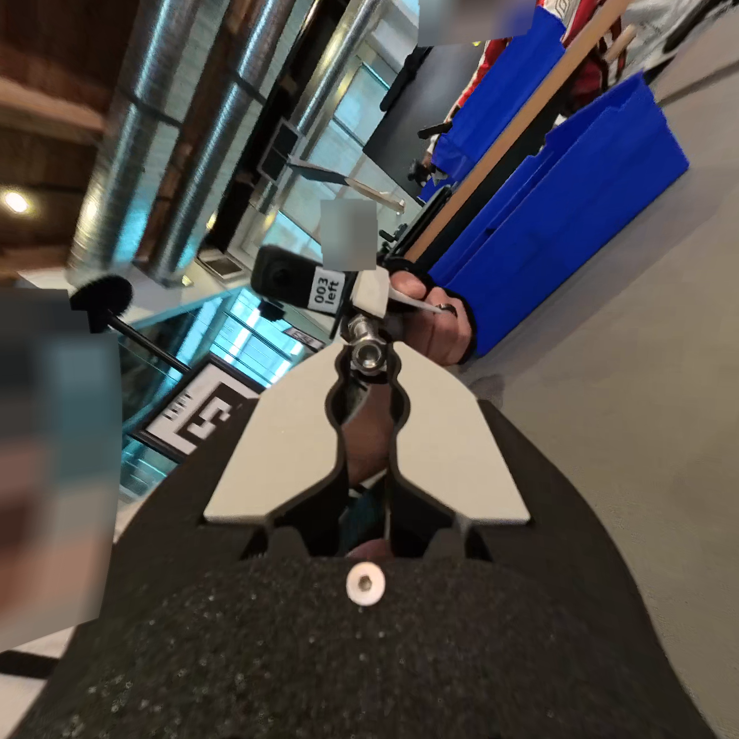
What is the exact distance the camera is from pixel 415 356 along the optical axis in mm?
114

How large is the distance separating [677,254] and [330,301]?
28.5 cm

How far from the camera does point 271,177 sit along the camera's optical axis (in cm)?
395.6

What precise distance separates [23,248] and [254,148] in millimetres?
2619

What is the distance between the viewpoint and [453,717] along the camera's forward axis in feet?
0.123

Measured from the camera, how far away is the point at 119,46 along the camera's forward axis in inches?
91.49

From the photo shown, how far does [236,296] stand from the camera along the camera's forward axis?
4817mm

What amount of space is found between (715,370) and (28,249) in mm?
4250

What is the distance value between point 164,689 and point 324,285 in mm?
279

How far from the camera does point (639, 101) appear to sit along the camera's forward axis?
27.6 cm

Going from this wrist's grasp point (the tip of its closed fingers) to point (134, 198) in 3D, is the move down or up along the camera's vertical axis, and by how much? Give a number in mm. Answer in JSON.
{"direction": "up", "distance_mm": 1392}

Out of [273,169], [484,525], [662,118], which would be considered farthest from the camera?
[273,169]

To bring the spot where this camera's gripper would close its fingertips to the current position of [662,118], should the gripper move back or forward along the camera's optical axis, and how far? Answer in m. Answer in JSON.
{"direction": "forward", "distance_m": 0.139}

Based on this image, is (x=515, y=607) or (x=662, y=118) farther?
(x=662, y=118)

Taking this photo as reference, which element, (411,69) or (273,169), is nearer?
(411,69)

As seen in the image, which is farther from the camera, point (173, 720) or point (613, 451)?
point (613, 451)

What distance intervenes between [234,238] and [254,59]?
2495mm

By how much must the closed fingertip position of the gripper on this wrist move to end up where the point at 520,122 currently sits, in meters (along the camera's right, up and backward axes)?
(0.299, 0.479, -0.471)

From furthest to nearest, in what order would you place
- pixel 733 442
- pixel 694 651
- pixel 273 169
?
pixel 273 169
pixel 733 442
pixel 694 651

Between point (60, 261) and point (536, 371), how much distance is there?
4.123 metres

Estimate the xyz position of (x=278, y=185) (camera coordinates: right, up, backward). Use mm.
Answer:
(-1182, 2376, -4009)

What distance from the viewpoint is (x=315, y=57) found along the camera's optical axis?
3.743 metres

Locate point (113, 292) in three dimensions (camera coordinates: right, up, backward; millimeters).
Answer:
(-1282, 386, -1552)

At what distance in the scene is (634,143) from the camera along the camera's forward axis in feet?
0.955

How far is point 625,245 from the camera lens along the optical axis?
1.004 ft

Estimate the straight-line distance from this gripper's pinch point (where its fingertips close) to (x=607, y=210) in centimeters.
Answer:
33.8

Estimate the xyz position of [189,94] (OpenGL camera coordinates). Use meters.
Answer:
(-1.344, 2.048, -2.312)
